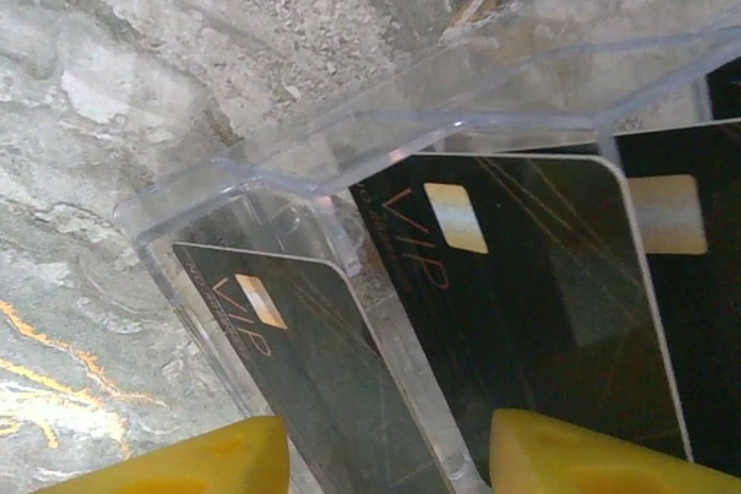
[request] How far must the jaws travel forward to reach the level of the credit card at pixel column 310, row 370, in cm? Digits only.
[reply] 1.0
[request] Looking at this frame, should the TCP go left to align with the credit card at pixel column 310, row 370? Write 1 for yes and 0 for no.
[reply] 1
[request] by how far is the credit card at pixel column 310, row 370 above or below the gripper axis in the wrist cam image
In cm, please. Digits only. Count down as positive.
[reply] -0.6
